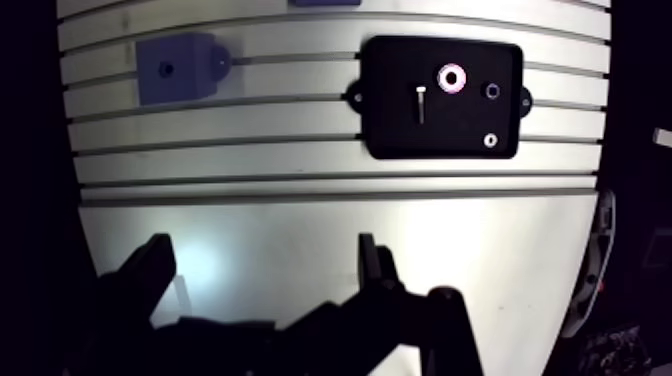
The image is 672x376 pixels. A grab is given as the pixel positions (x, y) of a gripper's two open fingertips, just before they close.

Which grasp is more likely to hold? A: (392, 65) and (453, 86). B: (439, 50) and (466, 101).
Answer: B

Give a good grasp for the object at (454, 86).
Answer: [[447, 100], [449, 55]]

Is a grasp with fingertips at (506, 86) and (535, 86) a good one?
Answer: Yes

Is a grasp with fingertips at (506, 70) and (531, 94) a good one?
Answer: No

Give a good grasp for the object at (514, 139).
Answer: [[445, 28], [445, 51]]

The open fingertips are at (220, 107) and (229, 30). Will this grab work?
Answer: No

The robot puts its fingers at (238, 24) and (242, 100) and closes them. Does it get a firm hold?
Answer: No

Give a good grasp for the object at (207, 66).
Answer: [[182, 30], [188, 106]]

